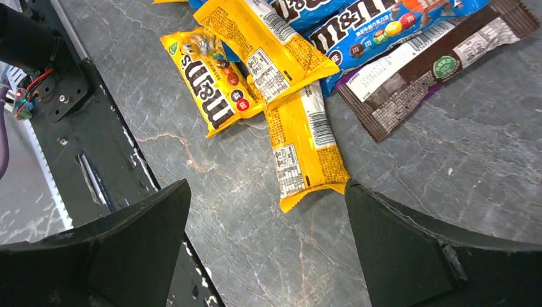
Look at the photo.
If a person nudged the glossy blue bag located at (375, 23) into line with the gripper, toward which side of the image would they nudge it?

left

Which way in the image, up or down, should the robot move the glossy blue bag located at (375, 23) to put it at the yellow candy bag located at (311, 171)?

down

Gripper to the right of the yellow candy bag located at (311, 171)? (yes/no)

no

